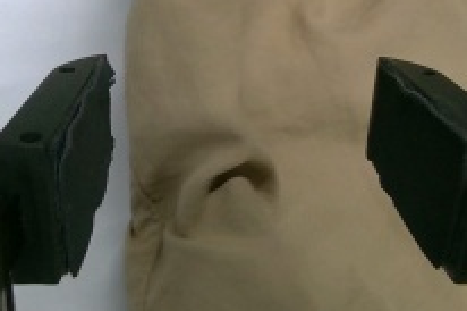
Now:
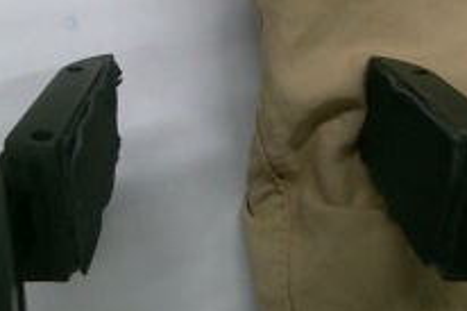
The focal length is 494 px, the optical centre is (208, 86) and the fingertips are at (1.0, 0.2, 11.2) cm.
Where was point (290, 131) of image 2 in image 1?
[154, 165]
